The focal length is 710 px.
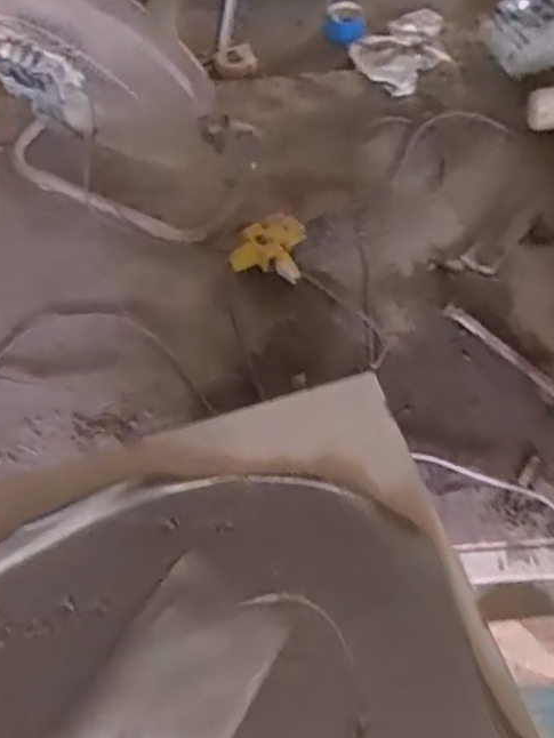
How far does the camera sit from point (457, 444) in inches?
38.65

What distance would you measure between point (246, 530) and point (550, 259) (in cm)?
81.2

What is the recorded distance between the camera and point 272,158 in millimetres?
1228

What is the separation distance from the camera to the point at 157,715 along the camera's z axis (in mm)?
422

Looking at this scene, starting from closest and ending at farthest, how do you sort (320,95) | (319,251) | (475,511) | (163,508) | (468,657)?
(468,657) → (163,508) → (475,511) → (319,251) → (320,95)

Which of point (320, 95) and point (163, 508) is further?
point (320, 95)

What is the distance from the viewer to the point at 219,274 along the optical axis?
1114mm

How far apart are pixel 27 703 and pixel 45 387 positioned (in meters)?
0.570

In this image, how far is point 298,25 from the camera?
4.528 ft

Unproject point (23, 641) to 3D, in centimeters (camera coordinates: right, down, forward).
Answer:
(-18.5, 19.8, 51.5)

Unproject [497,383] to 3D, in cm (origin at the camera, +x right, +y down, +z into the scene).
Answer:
(31.2, 2.0, 102.7)

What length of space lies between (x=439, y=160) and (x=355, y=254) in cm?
30.1

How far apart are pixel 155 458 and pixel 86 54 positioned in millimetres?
563

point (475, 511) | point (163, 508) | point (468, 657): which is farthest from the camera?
point (475, 511)

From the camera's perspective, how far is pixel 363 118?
1289mm

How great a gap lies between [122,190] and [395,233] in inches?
17.72

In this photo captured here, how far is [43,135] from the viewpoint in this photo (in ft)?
3.916

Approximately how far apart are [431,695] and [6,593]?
0.314 meters

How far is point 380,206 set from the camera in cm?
116.1

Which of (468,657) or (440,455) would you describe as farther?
(440,455)

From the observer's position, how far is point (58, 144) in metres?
1.189

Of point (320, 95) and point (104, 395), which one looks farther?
point (320, 95)

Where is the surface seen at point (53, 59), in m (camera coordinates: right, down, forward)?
(-0.282, -0.389, 0.869)
